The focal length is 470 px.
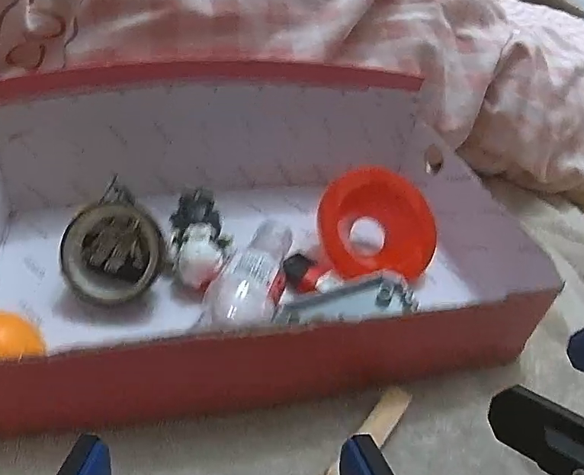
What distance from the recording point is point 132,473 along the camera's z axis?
0.481ft

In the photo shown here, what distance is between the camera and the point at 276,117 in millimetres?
286

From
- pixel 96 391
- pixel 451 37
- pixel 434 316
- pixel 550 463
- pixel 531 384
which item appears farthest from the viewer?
pixel 451 37

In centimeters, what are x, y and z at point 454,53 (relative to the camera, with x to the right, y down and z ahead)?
(12.7, -14.5, 32.9)

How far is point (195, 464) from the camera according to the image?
155 mm

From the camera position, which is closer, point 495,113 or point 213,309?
point 213,309

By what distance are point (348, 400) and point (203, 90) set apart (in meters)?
0.18

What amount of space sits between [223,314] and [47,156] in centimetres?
15.5

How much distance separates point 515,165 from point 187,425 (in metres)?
0.35

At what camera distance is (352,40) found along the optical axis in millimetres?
307

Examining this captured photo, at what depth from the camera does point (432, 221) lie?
0.26 meters

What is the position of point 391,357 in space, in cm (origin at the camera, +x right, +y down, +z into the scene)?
(4.1, 4.7, 18.3)

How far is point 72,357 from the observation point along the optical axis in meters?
0.13

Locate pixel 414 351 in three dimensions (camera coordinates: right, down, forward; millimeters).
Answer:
(52, 46, 187)

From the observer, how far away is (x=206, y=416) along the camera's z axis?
0.17m

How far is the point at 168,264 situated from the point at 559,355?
0.23m

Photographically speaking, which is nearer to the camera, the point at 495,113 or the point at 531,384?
the point at 531,384

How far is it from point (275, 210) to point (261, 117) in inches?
2.33

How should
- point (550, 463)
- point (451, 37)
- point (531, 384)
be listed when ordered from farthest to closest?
point (451, 37)
point (531, 384)
point (550, 463)

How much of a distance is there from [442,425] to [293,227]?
0.14 metres

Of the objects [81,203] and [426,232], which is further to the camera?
[81,203]

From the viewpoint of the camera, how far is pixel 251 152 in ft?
0.97

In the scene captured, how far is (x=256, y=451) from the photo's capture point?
6.48 inches
